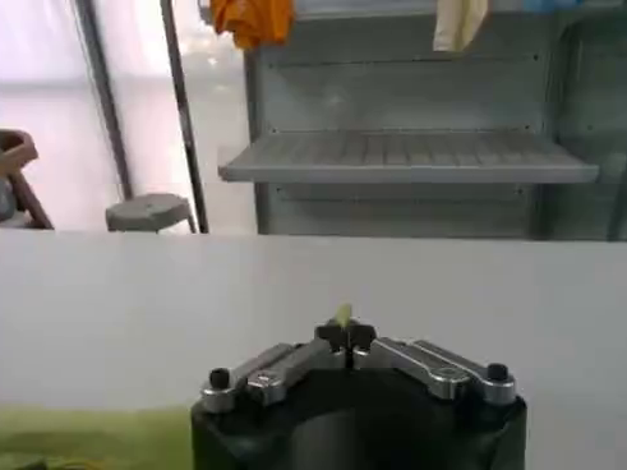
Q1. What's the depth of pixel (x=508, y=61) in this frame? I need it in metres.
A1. 1.177 metres

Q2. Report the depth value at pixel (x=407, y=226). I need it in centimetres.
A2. 138.9 centimetres

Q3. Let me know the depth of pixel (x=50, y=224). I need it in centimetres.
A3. 158.5 centimetres

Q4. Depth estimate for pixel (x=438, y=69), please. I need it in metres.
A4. 1.222 metres

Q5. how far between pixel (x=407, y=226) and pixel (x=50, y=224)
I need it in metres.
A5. 1.289 metres

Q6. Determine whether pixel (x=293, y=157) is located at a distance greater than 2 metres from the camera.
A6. no

